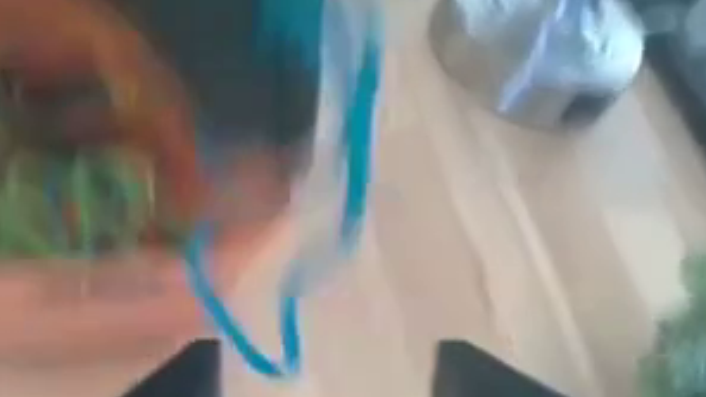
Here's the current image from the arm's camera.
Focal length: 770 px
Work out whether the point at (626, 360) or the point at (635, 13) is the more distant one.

the point at (635, 13)

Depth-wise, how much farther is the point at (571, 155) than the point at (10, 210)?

roughly 178 millimeters

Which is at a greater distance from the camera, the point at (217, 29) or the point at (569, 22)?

the point at (569, 22)

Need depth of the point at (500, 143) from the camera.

roughly 463 millimeters

